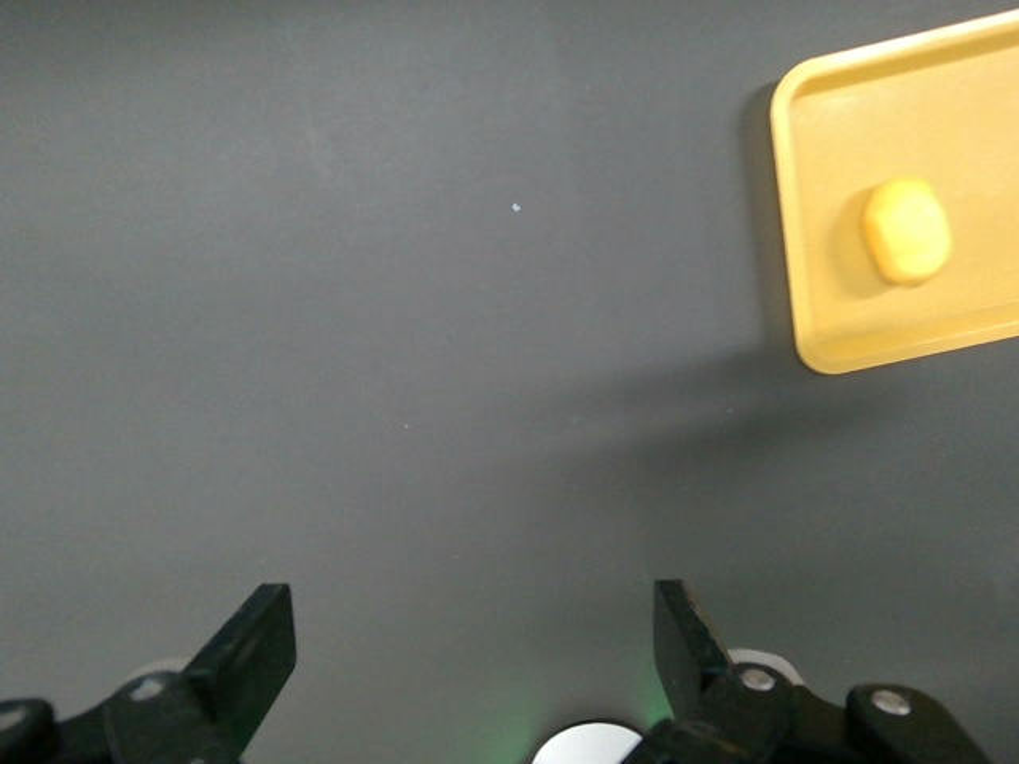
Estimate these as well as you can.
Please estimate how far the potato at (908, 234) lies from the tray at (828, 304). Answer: roughly 0.090 metres
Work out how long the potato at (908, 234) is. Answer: roughly 0.084 metres
